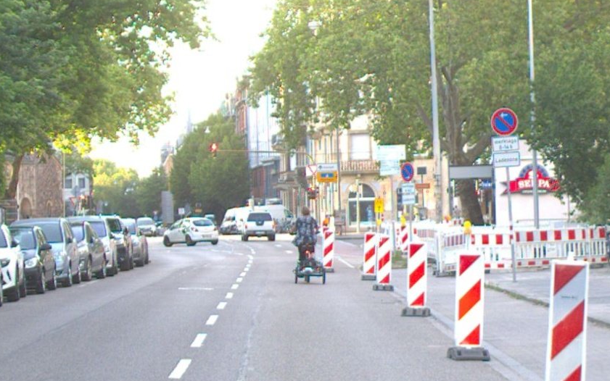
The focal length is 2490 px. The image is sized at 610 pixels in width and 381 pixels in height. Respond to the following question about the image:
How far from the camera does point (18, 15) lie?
58.4m

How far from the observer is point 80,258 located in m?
56.7

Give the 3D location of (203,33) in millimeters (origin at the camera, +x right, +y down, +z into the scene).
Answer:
(-3215, -4930, 78822)

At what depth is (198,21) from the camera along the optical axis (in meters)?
79.4

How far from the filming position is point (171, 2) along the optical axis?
78.9 metres

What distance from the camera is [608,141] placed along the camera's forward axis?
76129 millimetres

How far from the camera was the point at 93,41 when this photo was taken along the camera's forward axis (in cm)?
7896

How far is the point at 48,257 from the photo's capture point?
52.4 meters

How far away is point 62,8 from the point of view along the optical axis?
6798 cm

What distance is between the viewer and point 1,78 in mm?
56973
